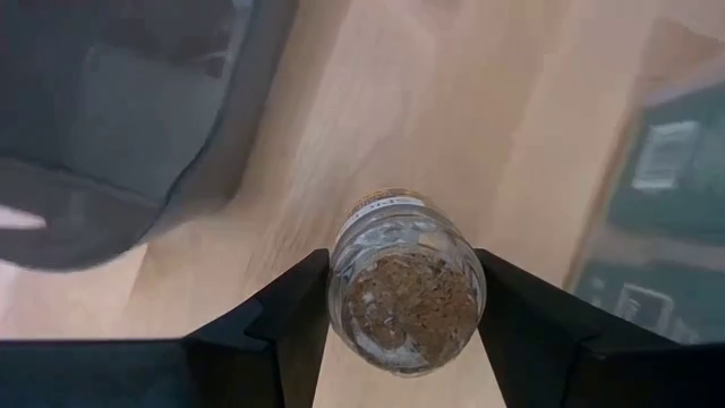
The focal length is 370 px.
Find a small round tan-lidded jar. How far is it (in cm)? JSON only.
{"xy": [406, 288], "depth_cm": 8.2}
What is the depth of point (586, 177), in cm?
17.8
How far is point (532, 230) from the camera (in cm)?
17.7
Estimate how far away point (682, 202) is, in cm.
13.3
